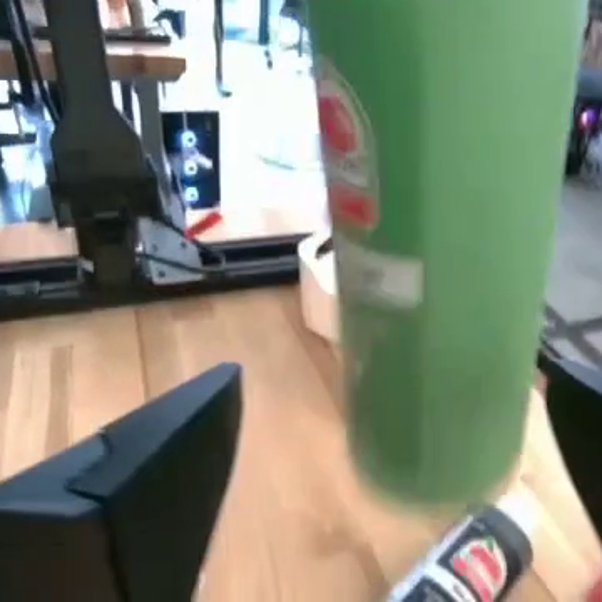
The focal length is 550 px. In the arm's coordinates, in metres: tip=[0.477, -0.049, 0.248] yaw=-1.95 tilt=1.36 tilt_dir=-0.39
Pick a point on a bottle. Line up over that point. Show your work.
Bottle: at (443, 234)
Spot straight below the gripper: (409, 388)
Error right in the image: about 0.000 m
Error up in the image: about -0.003 m
Image right, in the arm's axes = (cos(yaw), sin(yaw)) = (cos(-1.95), sin(-1.95)) = (-0.370, -0.929)
Image up, in the arm's axes = (-sin(yaw), cos(yaw)) = (0.929, -0.370)
Move = error right * image right + error up * image up = 0.000 * (-0.370, -0.929) + (-0.003) * (0.929, -0.370) = (-0.003, 0.001) m
New position = tip + move = (0.477, -0.049) + (-0.003, 0.001) = (0.474, -0.048) m
Length of the move = sqrt((-0.003)^2 + 0.001^2) = 0.003 m
Lined up already (within 0.02 m)? 0.003 < 0.02, so yes
